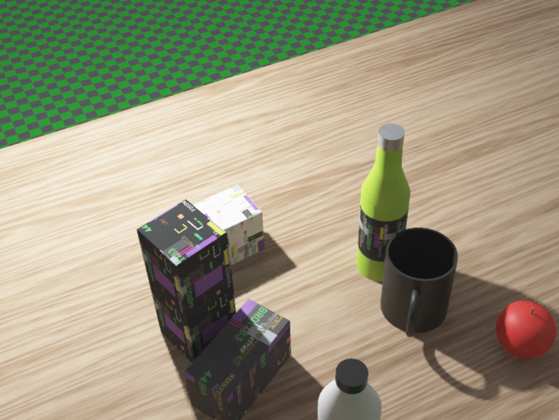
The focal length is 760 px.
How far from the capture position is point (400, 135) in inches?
33.84

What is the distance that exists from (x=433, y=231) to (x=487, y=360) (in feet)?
0.552

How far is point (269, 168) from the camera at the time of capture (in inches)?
46.11

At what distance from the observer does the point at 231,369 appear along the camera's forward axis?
0.835 metres

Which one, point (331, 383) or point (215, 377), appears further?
point (215, 377)

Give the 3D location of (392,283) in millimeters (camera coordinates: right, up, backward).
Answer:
(135, -88, -909)

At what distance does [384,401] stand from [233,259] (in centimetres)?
28.3

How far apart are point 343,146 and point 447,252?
0.332m

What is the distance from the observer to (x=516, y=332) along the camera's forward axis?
87.9cm

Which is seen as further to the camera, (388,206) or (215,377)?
(388,206)

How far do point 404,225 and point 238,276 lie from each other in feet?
0.770

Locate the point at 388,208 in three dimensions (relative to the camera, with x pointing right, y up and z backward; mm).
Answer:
(131, 2, -911)

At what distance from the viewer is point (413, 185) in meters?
1.135

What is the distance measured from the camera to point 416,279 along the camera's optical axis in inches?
34.53

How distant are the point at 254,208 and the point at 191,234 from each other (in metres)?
0.201

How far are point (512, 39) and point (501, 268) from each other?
0.567 metres

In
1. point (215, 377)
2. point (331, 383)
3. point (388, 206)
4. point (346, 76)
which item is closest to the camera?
point (331, 383)

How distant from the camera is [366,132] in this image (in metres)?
1.225

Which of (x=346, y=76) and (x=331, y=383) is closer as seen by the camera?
(x=331, y=383)

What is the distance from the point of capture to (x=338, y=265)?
1029mm

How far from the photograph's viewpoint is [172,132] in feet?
4.068

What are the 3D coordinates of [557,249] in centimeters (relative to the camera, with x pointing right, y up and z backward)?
(38.1, -5.4, -103.8)

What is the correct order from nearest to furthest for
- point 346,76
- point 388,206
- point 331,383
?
point 331,383 → point 388,206 → point 346,76
